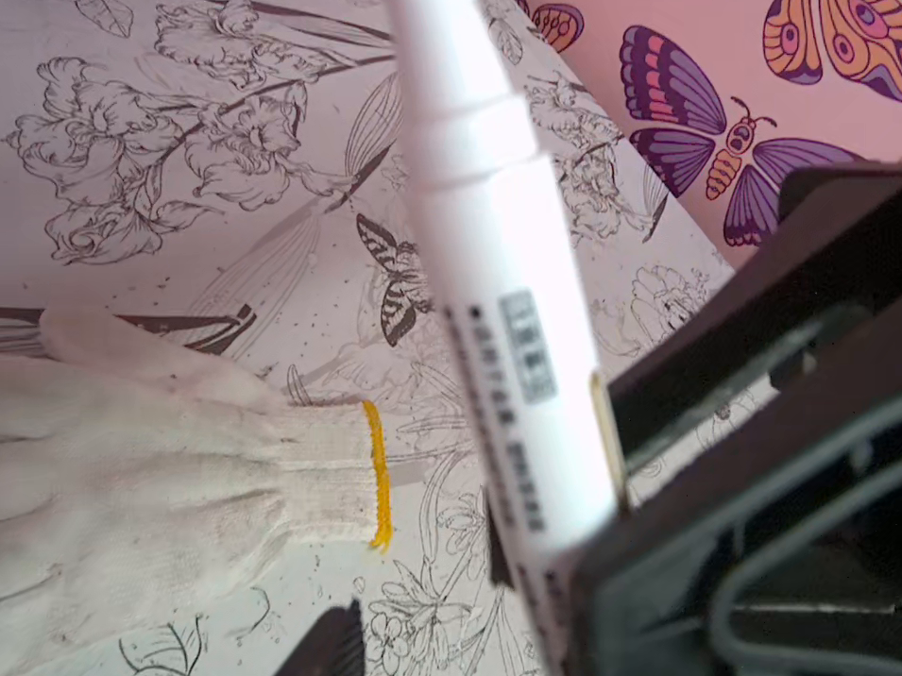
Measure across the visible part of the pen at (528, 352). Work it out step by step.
Actual size ≈ 1.3 cm
Edge pixels: (460, 370), (593, 337)
Size in pixels = √((593 − 460)² + (370 − 337)²) = 137 px
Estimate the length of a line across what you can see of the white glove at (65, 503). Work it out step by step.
Actual size ≈ 11.1 cm
Edge pixels: (10, 356), (115, 634)
Size in pixels = √((115 − 10)² + (634 − 356)²) = 297 px
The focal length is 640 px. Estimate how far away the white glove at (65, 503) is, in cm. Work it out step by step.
Depth = focal length × actual size / size in pixels = 640 × 11.1 / 297 = 23.9 cm
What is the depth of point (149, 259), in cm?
32.4
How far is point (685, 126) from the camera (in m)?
0.695
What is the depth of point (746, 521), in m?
0.065
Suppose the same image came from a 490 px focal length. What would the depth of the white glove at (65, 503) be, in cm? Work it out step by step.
Depth = focal length × actual size / size in pixels = 490 × 11.1 / 297 = 18.3 cm
